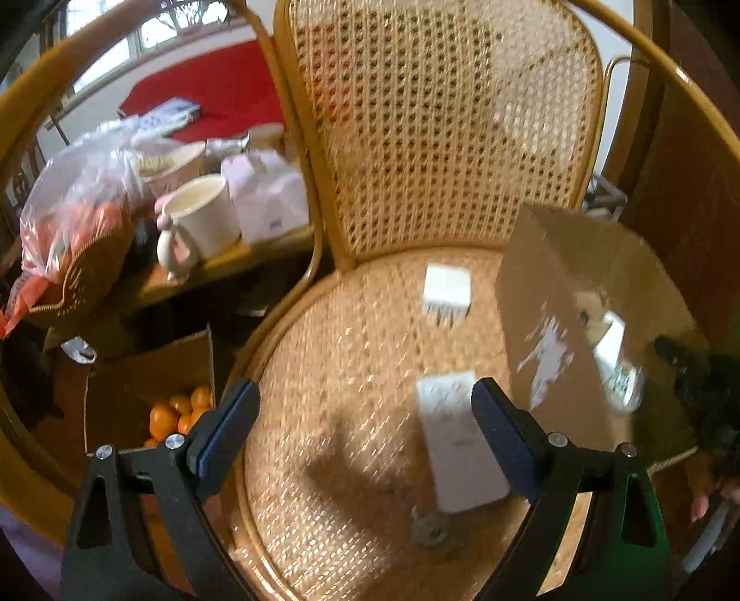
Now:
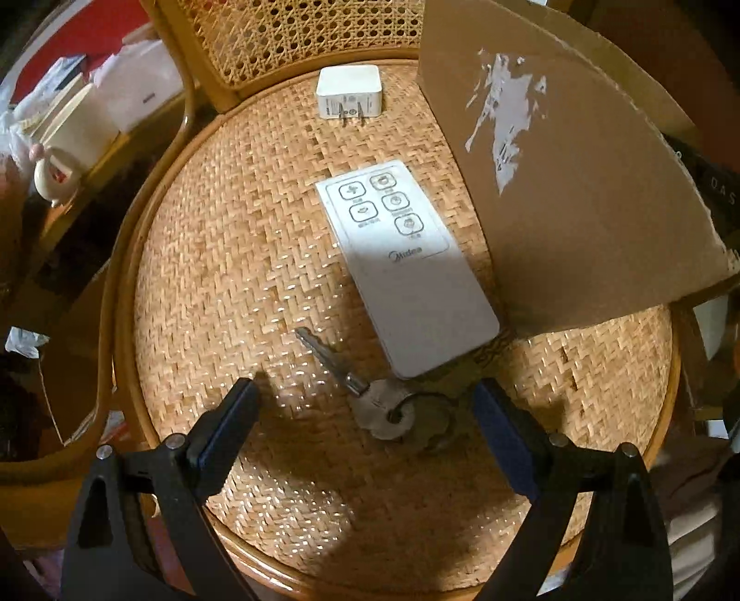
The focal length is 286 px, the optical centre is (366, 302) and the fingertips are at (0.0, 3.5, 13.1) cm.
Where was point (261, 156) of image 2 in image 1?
[373, 335]
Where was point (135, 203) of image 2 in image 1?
[261, 328]
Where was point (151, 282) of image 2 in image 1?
[271, 403]
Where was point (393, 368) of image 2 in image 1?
[440, 506]
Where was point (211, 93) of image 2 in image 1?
[335, 251]
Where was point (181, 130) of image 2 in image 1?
[306, 277]
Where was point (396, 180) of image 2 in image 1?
[467, 389]
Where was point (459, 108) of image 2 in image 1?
[520, 336]
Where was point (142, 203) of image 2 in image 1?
[266, 330]
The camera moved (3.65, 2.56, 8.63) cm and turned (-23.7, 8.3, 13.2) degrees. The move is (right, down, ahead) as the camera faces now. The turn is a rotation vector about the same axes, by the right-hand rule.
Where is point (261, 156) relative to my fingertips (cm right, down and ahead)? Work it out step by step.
Same point in image 1: (373, 335)
Lens distortion: too large to triangulate
Depth by eye ≈ 17.0 cm
Right of the camera ≈ -7.3 cm
Down from the camera ≈ -10.1 cm
From the fingertips = (right, down, depth) - fingertips = (-7.3, -10.1, 17.0) - (0.0, 3.5, 13.1) = (-7.3, -13.6, 3.9) cm
Would closing now pinch that exact spot? no
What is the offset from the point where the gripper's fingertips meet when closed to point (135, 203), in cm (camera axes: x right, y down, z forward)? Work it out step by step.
Same point in image 1: (261, 328)
Lens distortion: too large to triangulate
Depth by eye ≈ 16.1 cm
Right of the camera ≈ -18.3 cm
Down from the camera ≈ -7.9 cm
From the fingertips = (right, down, depth) - fingertips = (-18.3, -7.9, 16.1) - (0.0, 3.5, 13.1) = (-18.3, -11.4, 3.0) cm
Would closing now pinch that exact spot? no
